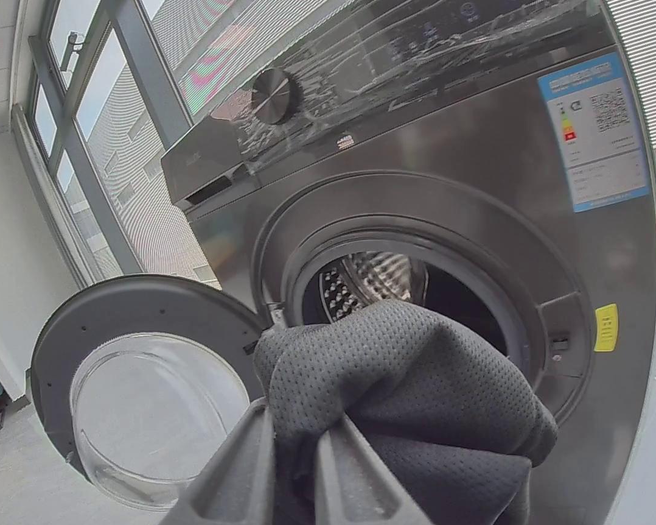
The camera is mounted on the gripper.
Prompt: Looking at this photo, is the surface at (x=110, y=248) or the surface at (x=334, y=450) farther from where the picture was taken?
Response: Comparing how far the surface at (x=110, y=248) and the surface at (x=334, y=450) are from the camera, the farther is the surface at (x=110, y=248).

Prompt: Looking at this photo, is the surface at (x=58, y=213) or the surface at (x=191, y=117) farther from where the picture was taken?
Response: Comparing how far the surface at (x=58, y=213) and the surface at (x=191, y=117) are from the camera, the farther is the surface at (x=58, y=213).

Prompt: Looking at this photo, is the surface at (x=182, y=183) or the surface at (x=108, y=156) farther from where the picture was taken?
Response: Comparing how far the surface at (x=182, y=183) and the surface at (x=108, y=156) are from the camera, the farther is the surface at (x=108, y=156).

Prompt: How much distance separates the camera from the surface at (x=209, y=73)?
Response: The scene depth at the surface at (x=209, y=73) is 113 centimeters.

